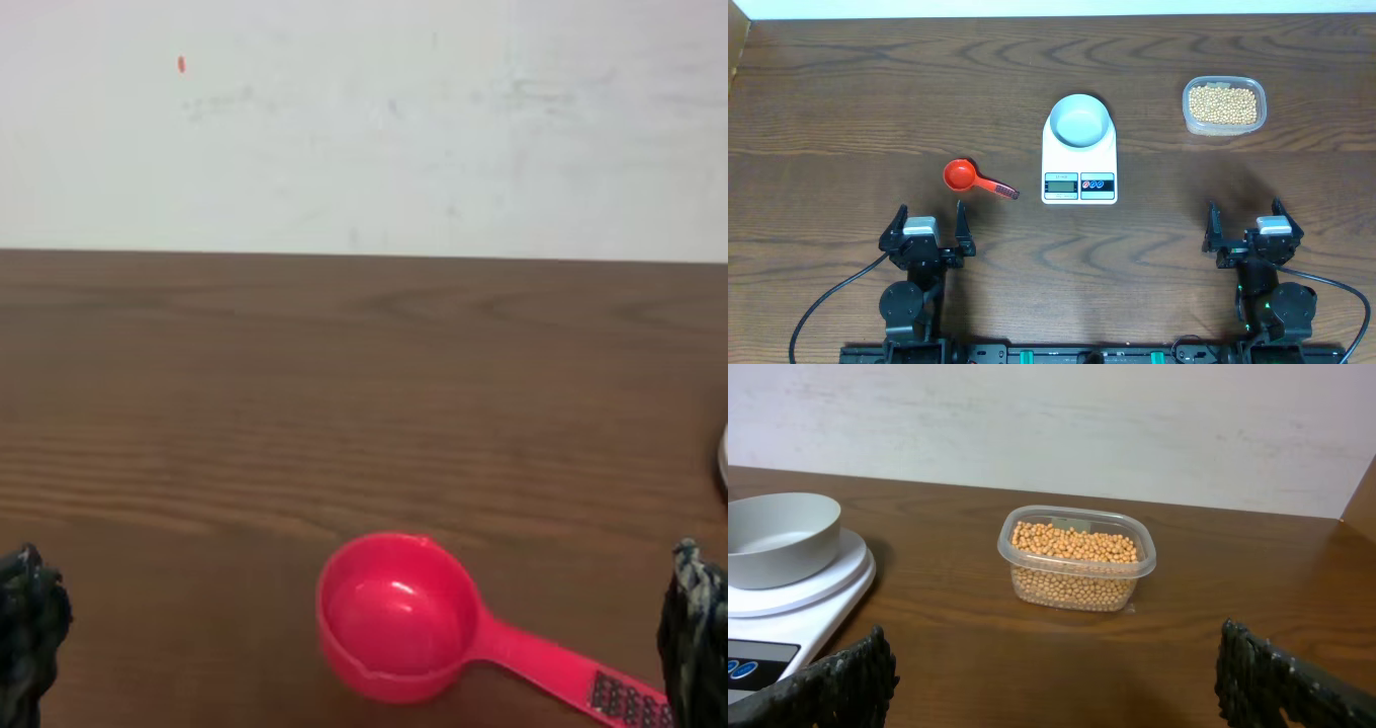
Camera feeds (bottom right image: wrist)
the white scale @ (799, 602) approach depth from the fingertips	6 inches.
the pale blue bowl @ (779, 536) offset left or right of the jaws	11 inches left.
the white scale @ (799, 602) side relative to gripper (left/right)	Left.
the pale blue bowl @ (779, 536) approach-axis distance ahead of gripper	10 inches.
